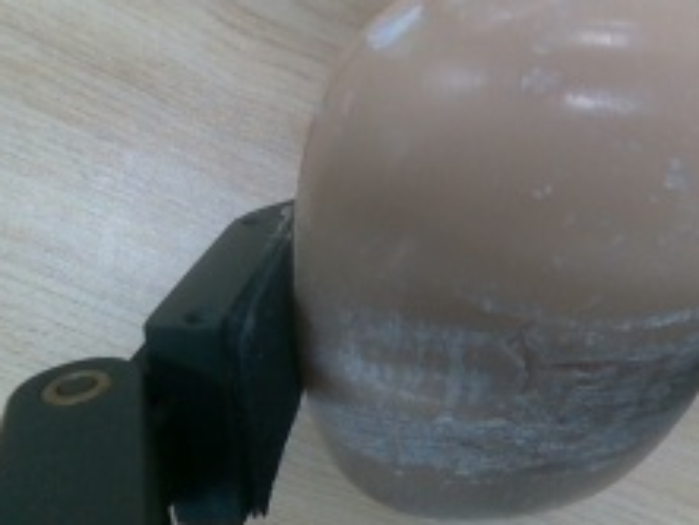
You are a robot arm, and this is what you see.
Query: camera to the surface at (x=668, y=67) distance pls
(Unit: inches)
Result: Approximately 2.5 inches.
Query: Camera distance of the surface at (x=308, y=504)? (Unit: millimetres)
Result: It's roughly 145 millimetres from the lens.
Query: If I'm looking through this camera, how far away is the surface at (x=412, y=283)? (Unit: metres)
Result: 0.074 metres, roughly.
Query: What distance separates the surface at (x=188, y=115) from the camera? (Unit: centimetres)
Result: That's 11.5 centimetres.
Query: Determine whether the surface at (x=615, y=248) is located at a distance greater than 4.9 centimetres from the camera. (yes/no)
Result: Yes
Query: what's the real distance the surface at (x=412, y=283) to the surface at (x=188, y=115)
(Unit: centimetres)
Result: It's about 5.8 centimetres.
